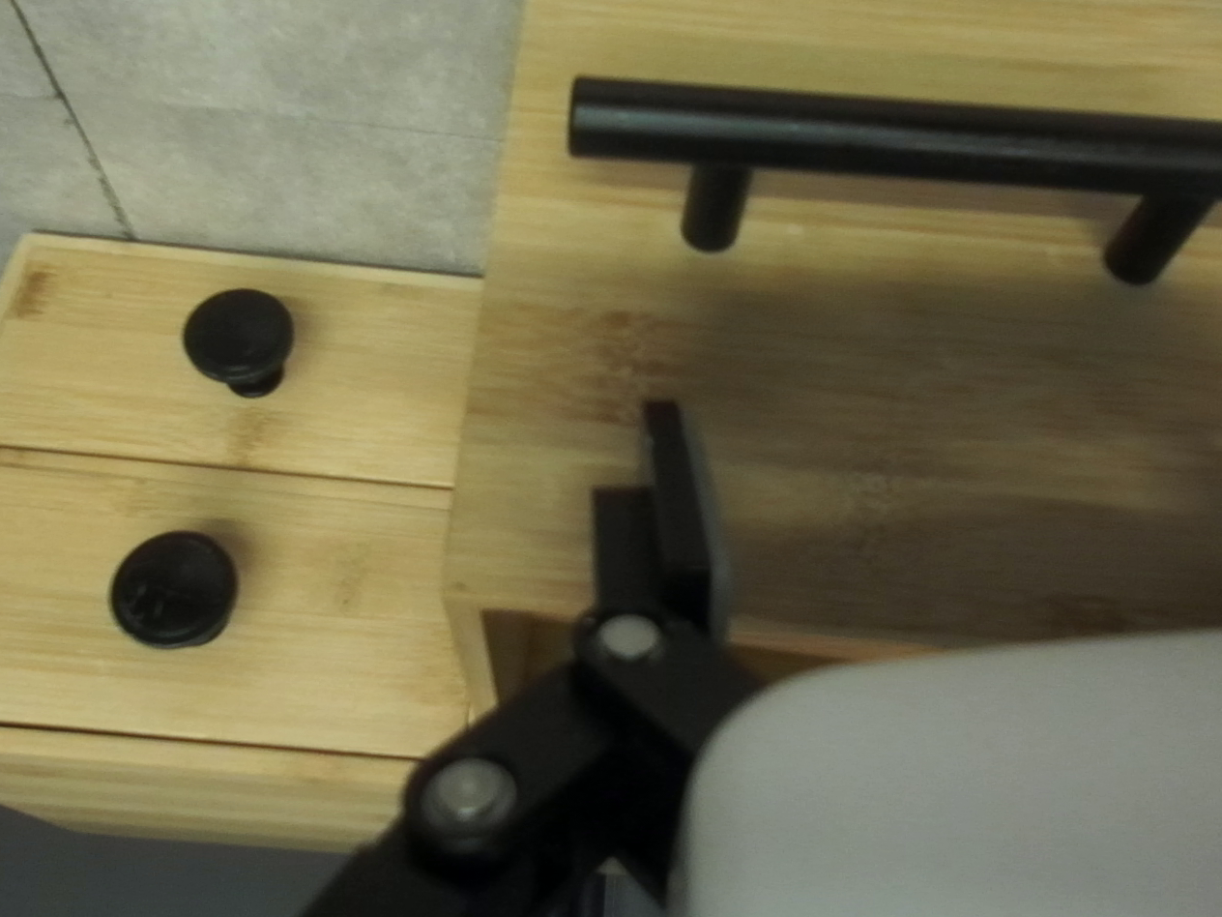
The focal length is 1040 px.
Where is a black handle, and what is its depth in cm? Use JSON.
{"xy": [1190, 163], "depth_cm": 16.2}
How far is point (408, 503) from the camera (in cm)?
30.6
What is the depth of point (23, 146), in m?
0.306
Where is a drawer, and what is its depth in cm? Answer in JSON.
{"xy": [95, 388], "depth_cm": 31.4}
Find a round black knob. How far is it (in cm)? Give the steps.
Position in the image: (237, 334)
Endpoints: (194, 310), (284, 361)
Span in pixels = √((284 - 194)² + (361 - 310)²) = 103 px
Actual span ≈ 3.0 cm
Distance = focal length × actual span / span in pixels = 1040 × 3.0 / 103 = 30.3 cm
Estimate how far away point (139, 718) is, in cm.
26.9
